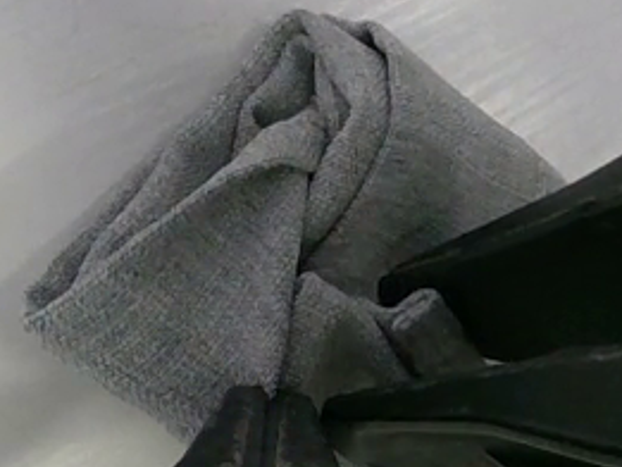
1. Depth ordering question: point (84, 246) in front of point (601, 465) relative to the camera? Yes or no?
No
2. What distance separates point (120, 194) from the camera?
The depth is 0.17 m.
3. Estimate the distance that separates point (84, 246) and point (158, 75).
Close to 0.03 m.
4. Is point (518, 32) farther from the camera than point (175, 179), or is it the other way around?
Looks like point (518, 32).
